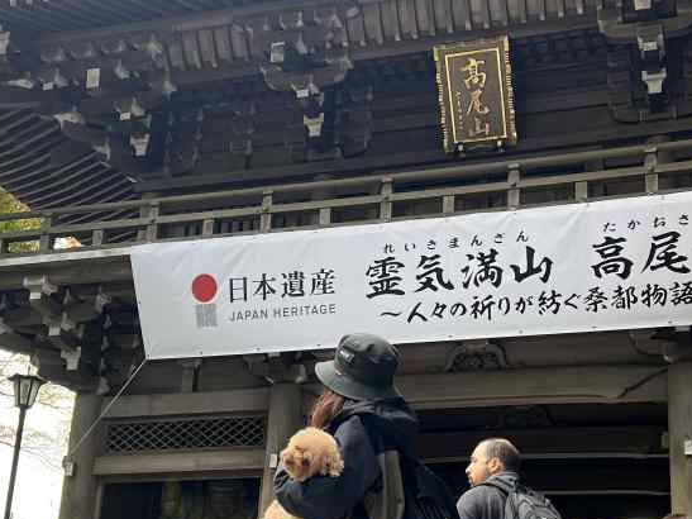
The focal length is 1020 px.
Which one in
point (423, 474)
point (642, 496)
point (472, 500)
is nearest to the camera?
point (423, 474)

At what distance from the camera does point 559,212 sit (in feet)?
29.8

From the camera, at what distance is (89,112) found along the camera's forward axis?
1197 cm

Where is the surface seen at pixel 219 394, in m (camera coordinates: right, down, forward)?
(-1.35, 1.46, 11.02)

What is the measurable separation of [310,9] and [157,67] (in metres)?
1.92

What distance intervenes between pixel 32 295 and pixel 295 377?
287 centimetres

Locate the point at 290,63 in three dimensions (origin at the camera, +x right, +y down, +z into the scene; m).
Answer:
(-0.56, -2.01, 10.84)

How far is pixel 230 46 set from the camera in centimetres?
1103

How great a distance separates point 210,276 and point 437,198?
2400 mm

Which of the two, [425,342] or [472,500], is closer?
[472,500]

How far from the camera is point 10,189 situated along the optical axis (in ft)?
47.1

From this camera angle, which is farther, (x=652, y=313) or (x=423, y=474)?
(x=652, y=313)

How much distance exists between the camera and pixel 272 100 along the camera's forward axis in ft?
38.6

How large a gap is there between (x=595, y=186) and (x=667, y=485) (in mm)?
5460

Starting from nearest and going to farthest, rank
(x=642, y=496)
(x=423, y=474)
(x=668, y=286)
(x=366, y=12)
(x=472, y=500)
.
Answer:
(x=423, y=474) < (x=472, y=500) < (x=668, y=286) < (x=366, y=12) < (x=642, y=496)

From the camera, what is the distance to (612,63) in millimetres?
10183

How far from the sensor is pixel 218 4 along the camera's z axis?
35.5 ft

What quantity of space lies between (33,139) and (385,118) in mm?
4698

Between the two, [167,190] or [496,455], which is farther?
[167,190]

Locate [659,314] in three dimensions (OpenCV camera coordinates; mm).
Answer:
(2710, 474, 8653)

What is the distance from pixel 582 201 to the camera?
9.12 metres

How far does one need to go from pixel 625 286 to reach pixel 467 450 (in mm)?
4263

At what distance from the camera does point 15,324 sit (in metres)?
11.5
